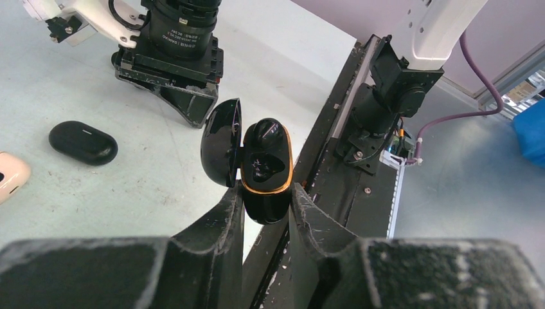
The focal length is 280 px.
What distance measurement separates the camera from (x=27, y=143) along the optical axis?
289 mm

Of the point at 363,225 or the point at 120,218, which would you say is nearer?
the point at 120,218

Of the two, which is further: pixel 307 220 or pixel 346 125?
pixel 346 125

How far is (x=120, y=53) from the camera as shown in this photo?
261mm

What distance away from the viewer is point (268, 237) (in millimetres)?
320

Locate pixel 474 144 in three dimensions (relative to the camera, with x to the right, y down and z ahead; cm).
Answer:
(40.2, -2.1, 55.0)

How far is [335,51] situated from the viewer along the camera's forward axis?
0.577 meters

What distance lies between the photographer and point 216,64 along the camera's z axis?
29.9cm

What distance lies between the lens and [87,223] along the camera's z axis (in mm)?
267

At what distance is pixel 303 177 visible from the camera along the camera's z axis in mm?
385

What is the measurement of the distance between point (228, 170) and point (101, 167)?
0.839 ft

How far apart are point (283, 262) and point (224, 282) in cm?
25.1

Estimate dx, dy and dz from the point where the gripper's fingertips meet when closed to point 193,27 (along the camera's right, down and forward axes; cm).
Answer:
(-7.0, -13.3, 9.8)

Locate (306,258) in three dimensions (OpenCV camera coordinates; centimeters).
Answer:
(0.9, 2.7, 7.3)

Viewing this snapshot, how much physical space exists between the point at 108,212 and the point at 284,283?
7.69 inches

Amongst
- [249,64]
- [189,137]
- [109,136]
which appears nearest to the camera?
[109,136]

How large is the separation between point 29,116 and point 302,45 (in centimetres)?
44.6

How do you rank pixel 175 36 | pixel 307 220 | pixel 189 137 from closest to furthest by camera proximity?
pixel 307 220 < pixel 175 36 < pixel 189 137

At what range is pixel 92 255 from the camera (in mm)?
33

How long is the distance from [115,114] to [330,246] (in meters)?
0.349

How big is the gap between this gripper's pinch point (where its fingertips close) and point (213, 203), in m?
0.186

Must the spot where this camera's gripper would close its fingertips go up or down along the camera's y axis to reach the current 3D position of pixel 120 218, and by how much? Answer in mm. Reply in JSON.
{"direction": "down", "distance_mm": 47}

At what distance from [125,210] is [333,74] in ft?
1.386

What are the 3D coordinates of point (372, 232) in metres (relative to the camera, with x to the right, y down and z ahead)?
(0.127, 0.101, 0.359)

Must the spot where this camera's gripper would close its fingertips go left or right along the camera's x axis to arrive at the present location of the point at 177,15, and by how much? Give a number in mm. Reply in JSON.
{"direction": "left", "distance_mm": 81}

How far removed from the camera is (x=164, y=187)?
12.22 inches

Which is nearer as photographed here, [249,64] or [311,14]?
[249,64]
